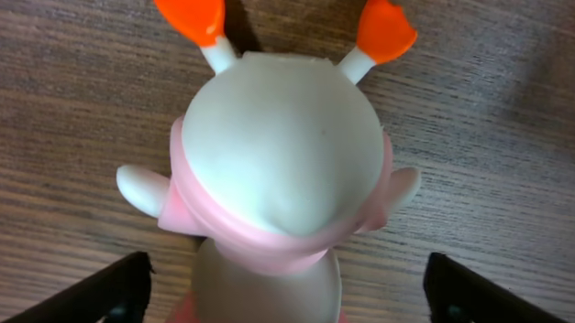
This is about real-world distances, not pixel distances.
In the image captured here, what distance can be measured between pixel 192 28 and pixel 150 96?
0.032m

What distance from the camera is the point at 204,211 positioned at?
0.197 ft

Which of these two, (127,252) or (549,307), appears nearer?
(127,252)

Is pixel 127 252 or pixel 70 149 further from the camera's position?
pixel 127 252

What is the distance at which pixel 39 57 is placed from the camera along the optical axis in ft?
0.273

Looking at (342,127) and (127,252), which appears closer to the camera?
(342,127)

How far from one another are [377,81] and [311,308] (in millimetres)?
71

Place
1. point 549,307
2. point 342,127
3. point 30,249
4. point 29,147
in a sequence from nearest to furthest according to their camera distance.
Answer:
1. point 342,127
2. point 29,147
3. point 30,249
4. point 549,307

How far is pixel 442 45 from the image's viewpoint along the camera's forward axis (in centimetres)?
8.6

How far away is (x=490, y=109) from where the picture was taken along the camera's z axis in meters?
0.097

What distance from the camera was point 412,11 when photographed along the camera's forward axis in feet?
0.265

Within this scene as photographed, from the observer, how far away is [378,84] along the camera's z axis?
9.2 centimetres

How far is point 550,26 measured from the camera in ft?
0.275

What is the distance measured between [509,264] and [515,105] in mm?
89

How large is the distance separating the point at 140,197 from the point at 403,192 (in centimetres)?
6.8

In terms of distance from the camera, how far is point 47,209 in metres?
0.113

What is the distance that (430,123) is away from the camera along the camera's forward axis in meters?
0.099

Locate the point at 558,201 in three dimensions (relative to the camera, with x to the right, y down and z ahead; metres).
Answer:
(0.113, 0.017, 0.121)

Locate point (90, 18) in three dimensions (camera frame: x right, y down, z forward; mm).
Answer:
(-52, -38, 79)

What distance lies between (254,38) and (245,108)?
3.7 centimetres

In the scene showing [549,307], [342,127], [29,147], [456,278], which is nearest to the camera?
[342,127]

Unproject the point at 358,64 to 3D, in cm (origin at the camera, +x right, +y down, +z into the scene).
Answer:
(1.7, -2.3, 7.1)

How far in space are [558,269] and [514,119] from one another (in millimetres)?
101
